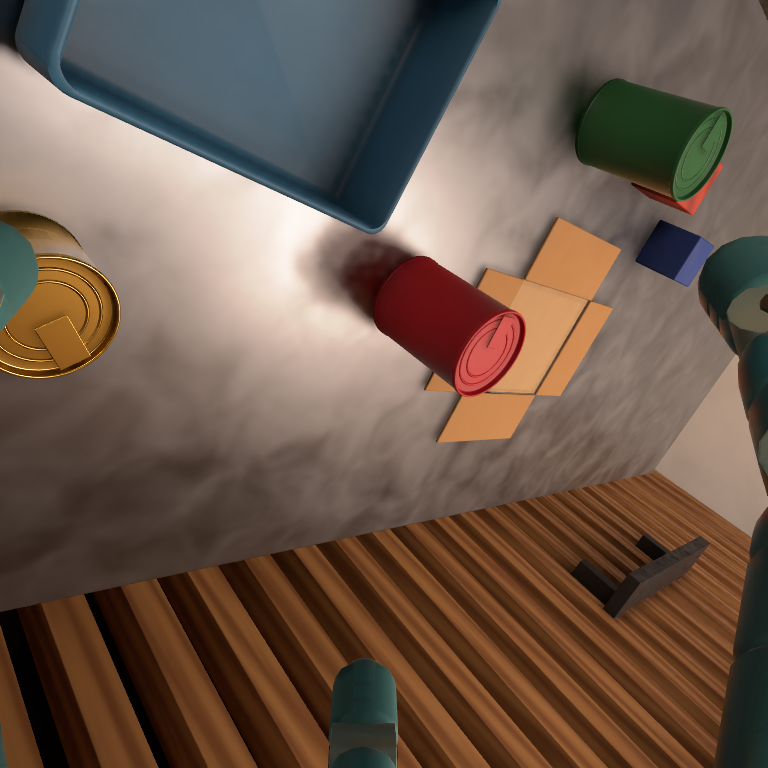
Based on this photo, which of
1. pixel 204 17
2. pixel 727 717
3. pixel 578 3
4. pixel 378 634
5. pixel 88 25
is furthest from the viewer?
pixel 378 634

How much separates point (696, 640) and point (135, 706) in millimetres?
1596

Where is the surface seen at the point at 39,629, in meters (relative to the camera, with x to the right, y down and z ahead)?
(-0.580, 0.413, 1.011)

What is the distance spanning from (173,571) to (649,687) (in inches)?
58.48

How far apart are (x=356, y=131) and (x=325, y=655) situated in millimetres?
1070

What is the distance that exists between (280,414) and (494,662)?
1146 mm

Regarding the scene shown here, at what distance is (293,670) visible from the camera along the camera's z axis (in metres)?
1.182

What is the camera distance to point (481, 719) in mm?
1199

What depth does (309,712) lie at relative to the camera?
104.6 centimetres

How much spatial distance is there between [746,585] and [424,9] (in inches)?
13.79

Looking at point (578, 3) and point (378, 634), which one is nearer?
point (578, 3)

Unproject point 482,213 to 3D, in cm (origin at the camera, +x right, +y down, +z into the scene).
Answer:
(7.6, -13.1, 46.2)

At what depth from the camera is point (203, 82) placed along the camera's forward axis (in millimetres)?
281

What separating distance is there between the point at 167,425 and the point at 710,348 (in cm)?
95.0

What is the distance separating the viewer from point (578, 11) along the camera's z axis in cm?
41.0

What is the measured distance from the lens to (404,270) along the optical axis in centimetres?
43.0

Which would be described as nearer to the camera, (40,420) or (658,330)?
(40,420)

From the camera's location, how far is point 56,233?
262 millimetres

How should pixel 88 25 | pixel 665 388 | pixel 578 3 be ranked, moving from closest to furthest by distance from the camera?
pixel 88 25
pixel 578 3
pixel 665 388

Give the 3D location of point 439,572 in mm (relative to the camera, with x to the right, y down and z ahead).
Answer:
(149, 506, 1614)

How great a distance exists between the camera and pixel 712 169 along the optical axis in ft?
1.531

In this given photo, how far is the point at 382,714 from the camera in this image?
15.7 cm

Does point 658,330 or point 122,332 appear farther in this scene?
point 658,330
